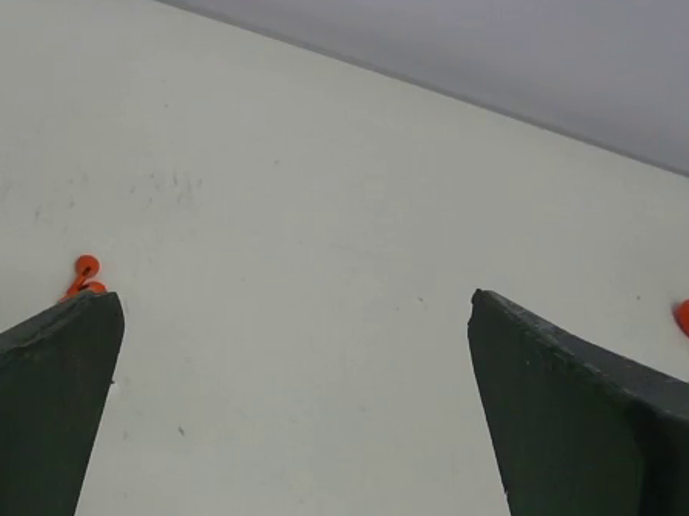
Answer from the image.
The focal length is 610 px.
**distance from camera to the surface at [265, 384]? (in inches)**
16.7 inches

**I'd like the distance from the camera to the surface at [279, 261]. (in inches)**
19.1 inches

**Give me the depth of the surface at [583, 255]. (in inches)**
26.1 inches

